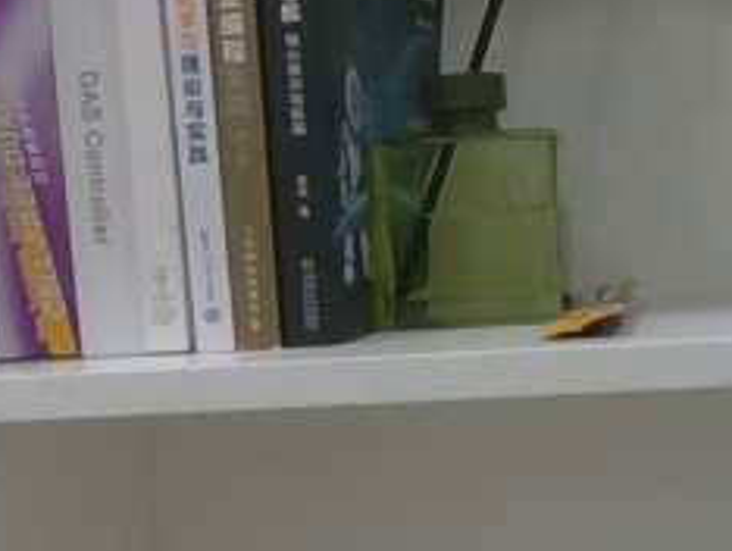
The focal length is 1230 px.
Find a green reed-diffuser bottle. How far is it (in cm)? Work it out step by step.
Location: (467, 217)
Opposite edges: (373, 203), (554, 195)
Size in the image = √((554 - 373)² + (203 - 195)²) = 181 px
Physical size ≈ 8.4 cm
Distance from the camera = focal length · physical size / size in the image = 1230 · 8.4 / 181 = 57.1 cm
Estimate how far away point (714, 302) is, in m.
0.65
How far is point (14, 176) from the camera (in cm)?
53.7
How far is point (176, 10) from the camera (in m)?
0.51
